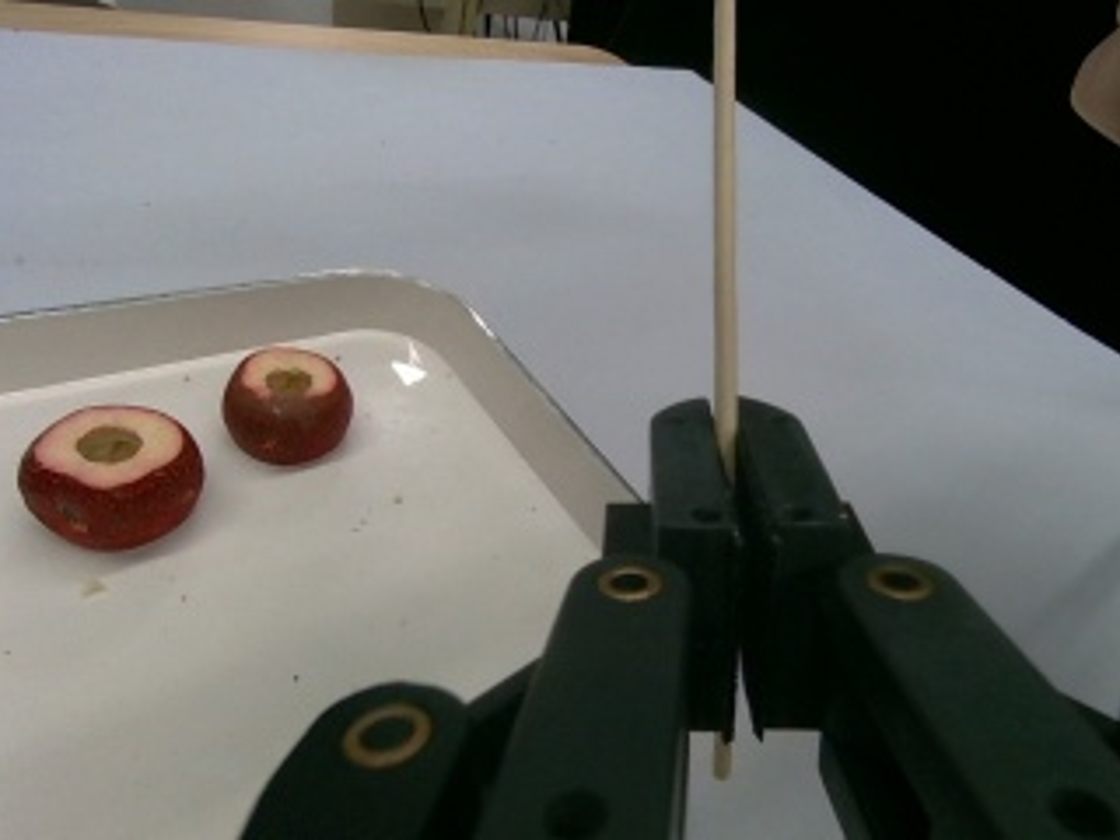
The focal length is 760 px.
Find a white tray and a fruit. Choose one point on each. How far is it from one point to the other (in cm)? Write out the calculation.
White tray: pixel (117, 677), depth: about 14.2 cm
Fruit: pixel (113, 463), depth: about 15.3 cm
Difference across the image: about 4.1 cm
Depth difference = 15.3 - 14.2 = 1.1 cm
Total distance = sqrt(difference across the image^2 + depth difference^2) = sqrt(4.1^2 + 1.1^2) = 4.2 cm
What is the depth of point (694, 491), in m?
0.083
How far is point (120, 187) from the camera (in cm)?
26.0
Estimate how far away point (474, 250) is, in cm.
29.6
